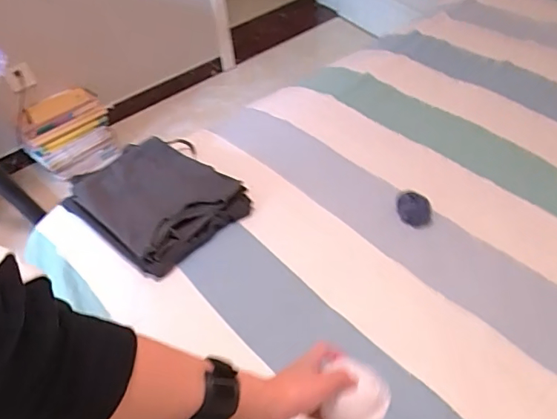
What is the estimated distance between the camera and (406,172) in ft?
3.396

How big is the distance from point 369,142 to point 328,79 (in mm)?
314

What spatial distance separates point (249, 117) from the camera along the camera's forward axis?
1.268 metres

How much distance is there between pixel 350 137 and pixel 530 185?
0.392 m

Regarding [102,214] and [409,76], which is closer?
[102,214]

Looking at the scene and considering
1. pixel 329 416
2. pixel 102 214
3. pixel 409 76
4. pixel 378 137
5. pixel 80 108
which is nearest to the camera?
pixel 329 416

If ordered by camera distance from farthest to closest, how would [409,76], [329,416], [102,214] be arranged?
[409,76], [102,214], [329,416]

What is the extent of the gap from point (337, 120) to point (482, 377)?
638 mm

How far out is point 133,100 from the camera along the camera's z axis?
7.585ft

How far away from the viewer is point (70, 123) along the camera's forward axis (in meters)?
1.945

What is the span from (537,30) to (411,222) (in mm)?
790

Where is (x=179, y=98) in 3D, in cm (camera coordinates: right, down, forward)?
(-51.2, -57.2, 245.4)

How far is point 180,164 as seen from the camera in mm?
1034

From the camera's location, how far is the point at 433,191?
1.021m

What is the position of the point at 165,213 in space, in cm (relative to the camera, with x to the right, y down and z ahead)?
(-21.4, 0.8, 90.5)

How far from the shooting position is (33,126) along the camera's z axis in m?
1.922

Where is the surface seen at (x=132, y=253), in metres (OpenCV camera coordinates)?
(-0.264, 0.080, 0.861)

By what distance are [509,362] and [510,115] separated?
2.056 ft

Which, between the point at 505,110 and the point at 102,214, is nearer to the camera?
the point at 102,214

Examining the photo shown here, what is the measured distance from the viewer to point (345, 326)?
76.6 centimetres

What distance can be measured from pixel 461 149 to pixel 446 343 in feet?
1.577

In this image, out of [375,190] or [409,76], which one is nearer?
[375,190]

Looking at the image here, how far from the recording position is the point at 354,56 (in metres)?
1.397
